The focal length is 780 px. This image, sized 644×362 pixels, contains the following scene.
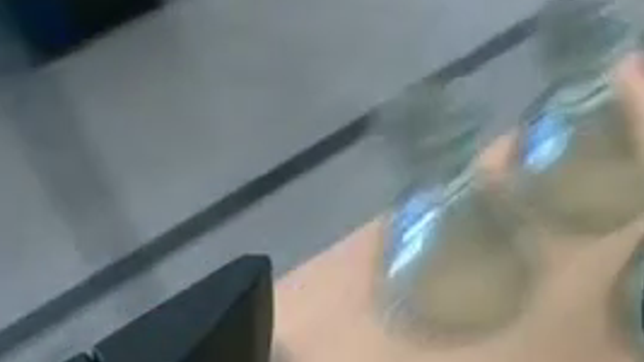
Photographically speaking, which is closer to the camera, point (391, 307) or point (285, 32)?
point (391, 307)

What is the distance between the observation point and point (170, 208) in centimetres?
193.1

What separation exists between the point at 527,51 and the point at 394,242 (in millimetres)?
1856

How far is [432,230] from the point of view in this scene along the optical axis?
304mm

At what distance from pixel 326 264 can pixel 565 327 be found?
0.363ft

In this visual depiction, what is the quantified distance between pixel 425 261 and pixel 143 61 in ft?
7.36

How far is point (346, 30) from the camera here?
2.33 m

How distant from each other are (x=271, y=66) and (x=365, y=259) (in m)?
1.96

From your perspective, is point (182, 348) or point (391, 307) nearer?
point (182, 348)

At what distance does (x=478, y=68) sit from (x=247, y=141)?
2.101 ft

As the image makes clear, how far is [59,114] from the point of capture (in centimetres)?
232.8

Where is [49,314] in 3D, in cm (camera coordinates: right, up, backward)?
(-59.0, -29.0, -177.0)

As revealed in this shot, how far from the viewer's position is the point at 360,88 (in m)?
2.10

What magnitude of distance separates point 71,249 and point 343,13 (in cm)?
106.1

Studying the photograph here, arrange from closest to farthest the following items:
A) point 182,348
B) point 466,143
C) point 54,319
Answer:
point 182,348
point 466,143
point 54,319

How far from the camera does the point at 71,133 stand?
2.25 metres

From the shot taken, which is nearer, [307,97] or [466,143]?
[466,143]

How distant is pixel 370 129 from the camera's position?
198.0 cm

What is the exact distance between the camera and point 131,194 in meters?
2.00

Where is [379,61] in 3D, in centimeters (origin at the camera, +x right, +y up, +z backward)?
(16.6, 33.6, -217.8)

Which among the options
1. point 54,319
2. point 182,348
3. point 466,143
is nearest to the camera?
point 182,348

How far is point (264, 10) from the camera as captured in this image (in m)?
2.50

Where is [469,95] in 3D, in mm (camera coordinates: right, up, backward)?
(382, 221, -1986)
